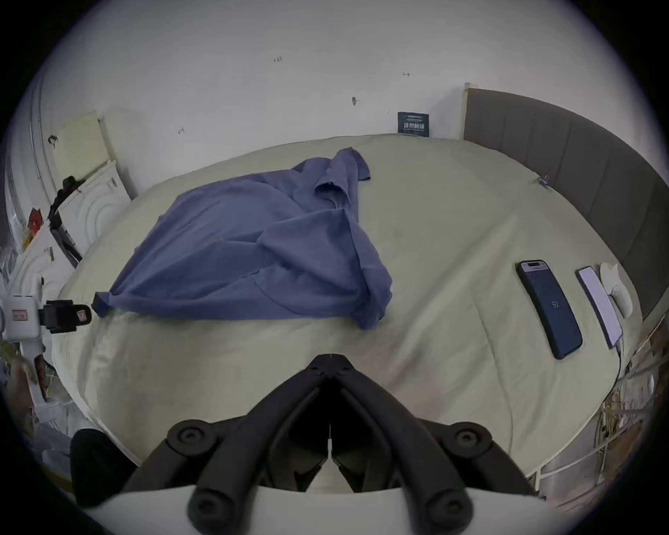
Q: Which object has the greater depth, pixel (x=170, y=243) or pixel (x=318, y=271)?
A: pixel (x=170, y=243)
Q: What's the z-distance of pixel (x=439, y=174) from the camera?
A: 39.9 centimeters
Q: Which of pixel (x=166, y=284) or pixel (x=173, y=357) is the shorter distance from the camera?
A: pixel (x=173, y=357)
